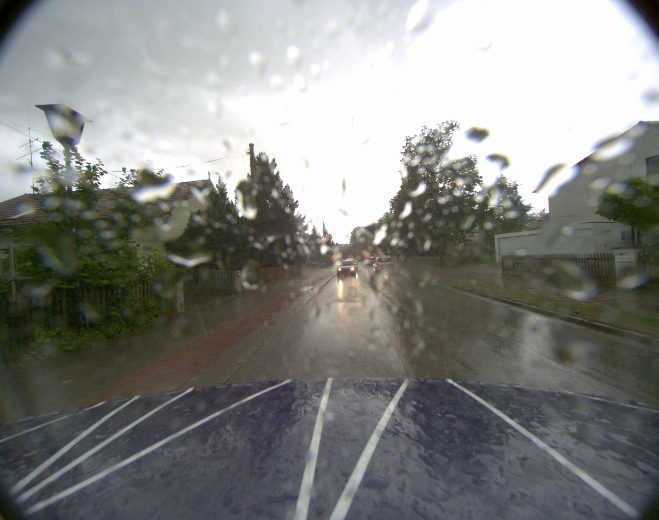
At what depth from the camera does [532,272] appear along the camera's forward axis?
11087mm

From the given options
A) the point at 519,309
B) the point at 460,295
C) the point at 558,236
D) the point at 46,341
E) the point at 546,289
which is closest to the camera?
the point at 46,341

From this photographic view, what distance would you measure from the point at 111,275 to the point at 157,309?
4.53 feet

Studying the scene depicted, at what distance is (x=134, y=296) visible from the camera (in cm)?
529

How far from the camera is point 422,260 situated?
89.6 ft

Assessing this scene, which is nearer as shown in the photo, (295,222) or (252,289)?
(252,289)

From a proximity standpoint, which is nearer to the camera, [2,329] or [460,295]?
[2,329]

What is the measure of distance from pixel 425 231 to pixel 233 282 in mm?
21827

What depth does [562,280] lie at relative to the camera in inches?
379

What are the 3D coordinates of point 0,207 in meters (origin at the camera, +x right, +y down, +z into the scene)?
(-21.76, -3.61, 15.22)

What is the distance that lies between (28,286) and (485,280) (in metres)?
16.3

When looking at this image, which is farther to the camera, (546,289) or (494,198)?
(494,198)

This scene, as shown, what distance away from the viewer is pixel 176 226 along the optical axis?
543 inches

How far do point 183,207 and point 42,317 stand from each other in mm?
12427

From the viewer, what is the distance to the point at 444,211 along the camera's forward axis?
2579 cm

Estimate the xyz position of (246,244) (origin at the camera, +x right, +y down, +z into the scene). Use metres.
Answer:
(-4.20, -0.88, 11.49)

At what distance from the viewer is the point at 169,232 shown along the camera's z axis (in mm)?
13253

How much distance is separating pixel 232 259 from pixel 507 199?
997 inches

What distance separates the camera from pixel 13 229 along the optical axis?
1172 centimetres

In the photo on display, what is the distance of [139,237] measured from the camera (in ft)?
18.3

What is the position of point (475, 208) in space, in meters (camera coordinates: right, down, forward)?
(15.35, -5.82, 24.65)

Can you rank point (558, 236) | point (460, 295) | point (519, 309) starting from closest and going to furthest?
point (519, 309)
point (460, 295)
point (558, 236)

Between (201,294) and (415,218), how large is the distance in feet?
73.8
